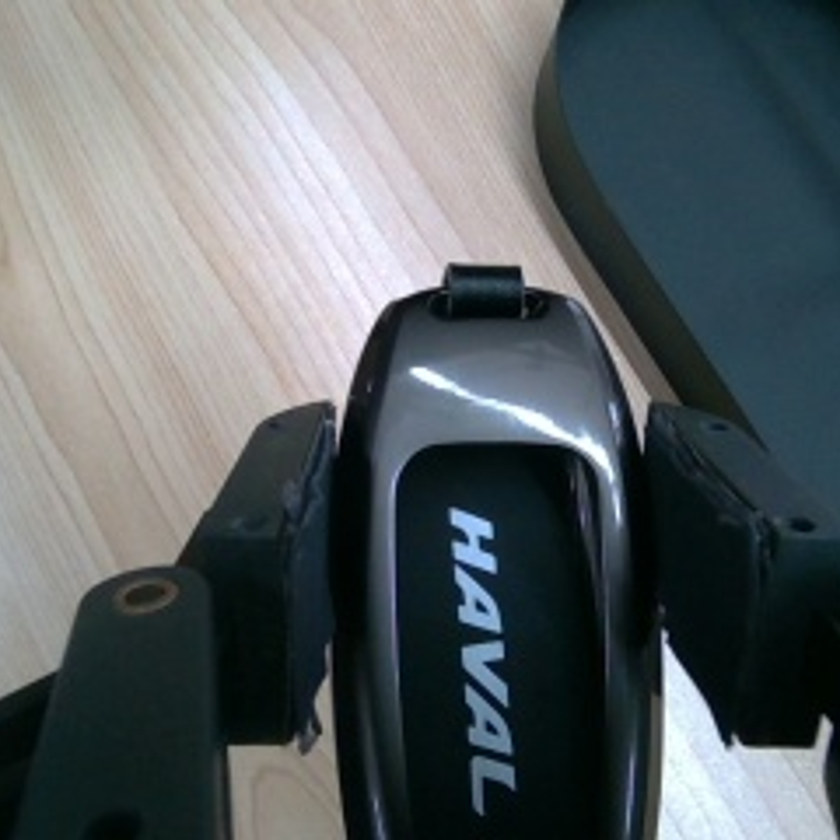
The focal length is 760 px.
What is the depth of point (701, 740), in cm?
22.8
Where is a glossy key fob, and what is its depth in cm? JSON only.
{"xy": [495, 642], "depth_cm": 8.5}
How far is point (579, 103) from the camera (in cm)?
26.3
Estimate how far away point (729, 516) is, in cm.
7.4
